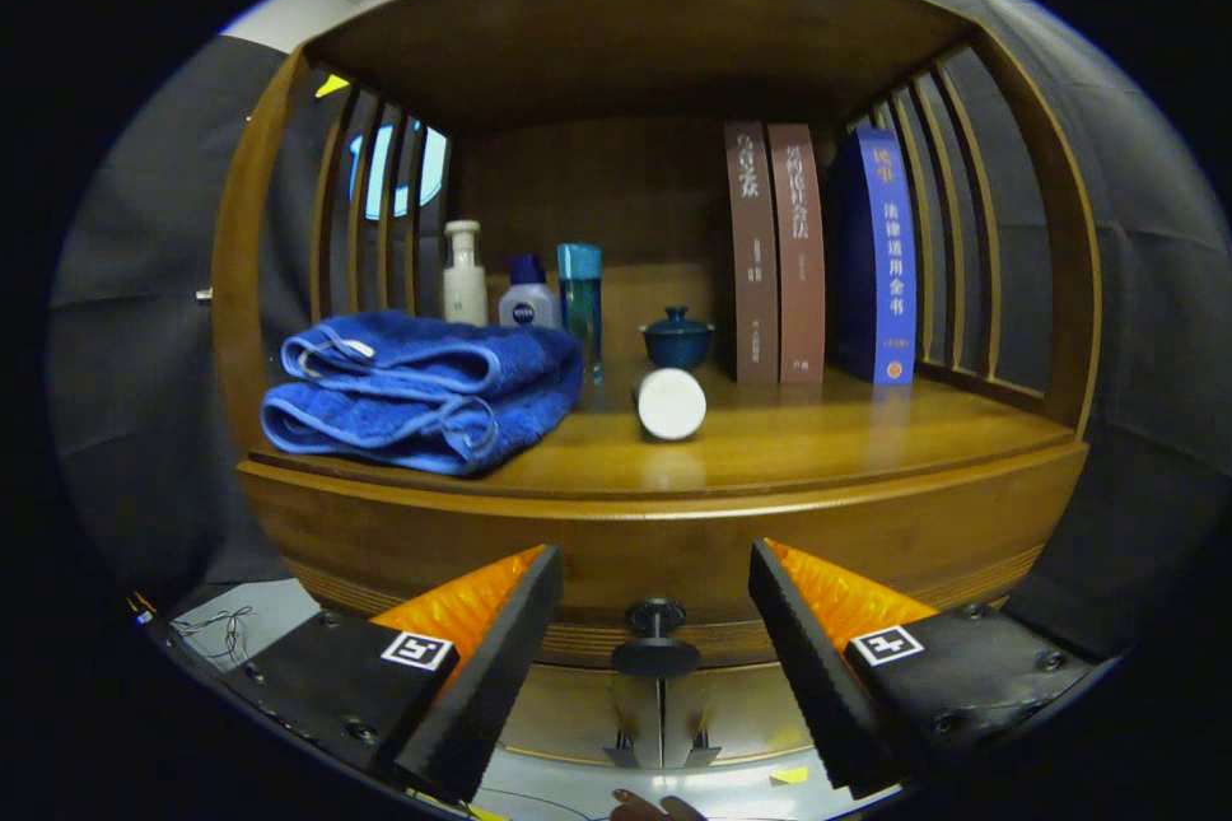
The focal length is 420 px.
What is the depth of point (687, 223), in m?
0.463
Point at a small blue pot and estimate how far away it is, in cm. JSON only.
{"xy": [676, 339], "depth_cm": 38.3}
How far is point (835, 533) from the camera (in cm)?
14.5
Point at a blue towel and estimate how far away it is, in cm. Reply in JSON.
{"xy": [433, 396], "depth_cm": 17.7}
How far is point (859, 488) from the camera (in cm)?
15.3
